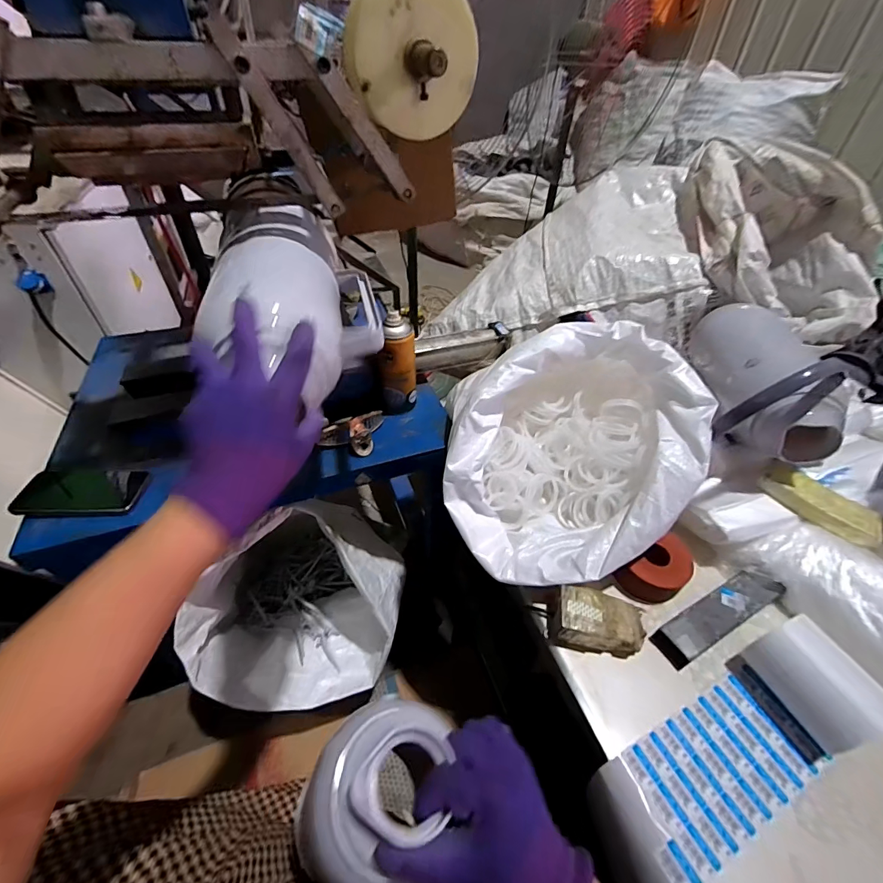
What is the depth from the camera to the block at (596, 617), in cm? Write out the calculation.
Opposite edges: (548, 615), (644, 630)
Physical size parallel to the image plane: about 12.6 cm
Size in the image = sqrt((644 - 548)^2 + (630 - 615)^2) = 97 px
Focal length: about 410 px
Distance = focal length * physical size / size in the image = 410 * 12.6 / 97 = 53.3 cm
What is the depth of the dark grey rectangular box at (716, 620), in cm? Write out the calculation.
Opposite edges: (662, 654), (771, 579)
Physical size parallel to the image plane: about 17.7 cm
Size in the image = sqrt((771 - 662)^2 + (654 - 579)^2) = 132 px
Distance = focal length * physical size / size in the image = 410 * 17.7 / 132 = 55.0 cm
